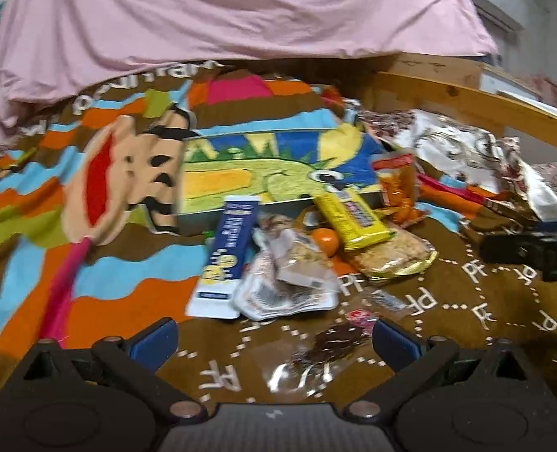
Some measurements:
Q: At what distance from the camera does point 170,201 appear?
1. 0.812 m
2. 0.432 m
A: 2.
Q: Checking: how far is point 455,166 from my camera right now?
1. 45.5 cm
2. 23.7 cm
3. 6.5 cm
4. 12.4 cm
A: 1.
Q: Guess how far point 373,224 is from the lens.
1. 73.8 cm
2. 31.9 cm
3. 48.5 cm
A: 2.
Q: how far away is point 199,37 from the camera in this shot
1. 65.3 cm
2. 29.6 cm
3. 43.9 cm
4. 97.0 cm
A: 1.
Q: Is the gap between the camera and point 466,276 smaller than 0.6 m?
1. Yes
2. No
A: 1.
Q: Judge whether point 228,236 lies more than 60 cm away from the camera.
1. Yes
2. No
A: 2.
